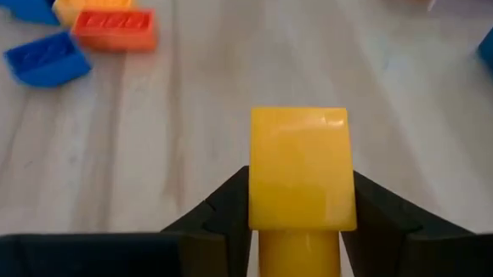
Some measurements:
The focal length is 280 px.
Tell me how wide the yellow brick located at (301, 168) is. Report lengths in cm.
Around 3.0 cm
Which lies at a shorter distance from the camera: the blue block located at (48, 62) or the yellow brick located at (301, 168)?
The yellow brick
